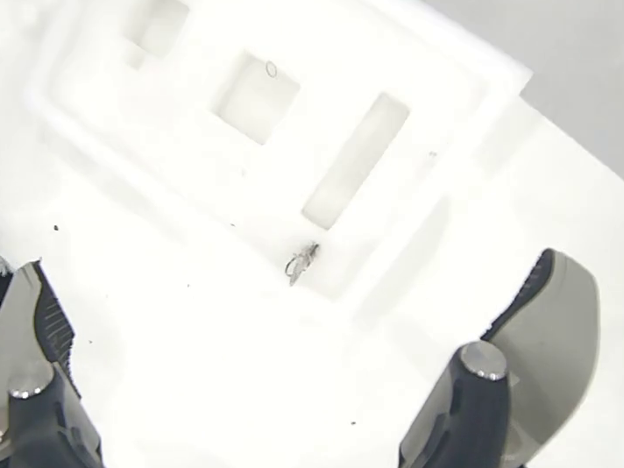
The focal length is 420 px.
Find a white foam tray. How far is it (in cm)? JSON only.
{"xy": [427, 23], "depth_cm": 24.9}
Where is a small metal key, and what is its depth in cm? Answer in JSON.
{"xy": [301, 260], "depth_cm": 28.9}
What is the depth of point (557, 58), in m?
0.766
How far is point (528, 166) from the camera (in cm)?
28.0
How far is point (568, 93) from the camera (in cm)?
76.7
